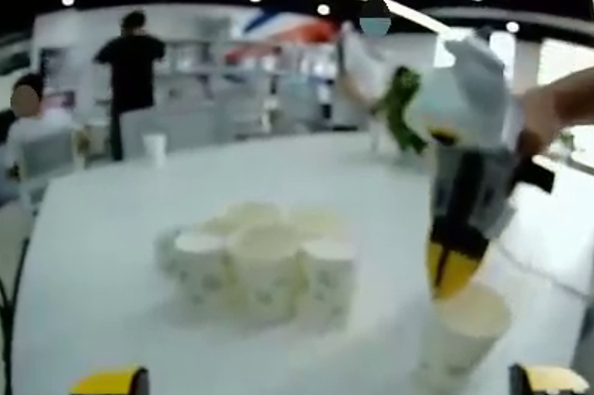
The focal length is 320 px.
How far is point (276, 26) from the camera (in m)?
4.69
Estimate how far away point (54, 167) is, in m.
1.56
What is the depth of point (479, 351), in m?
0.22
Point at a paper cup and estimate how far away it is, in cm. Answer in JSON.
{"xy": [326, 297], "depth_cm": 30.0}
